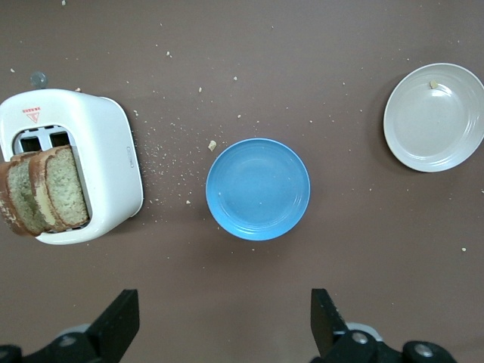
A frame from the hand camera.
the blue plate at pixel (258, 188) est. width (inches) = 7.8
distance camera to the white toaster (inches) = 16.0
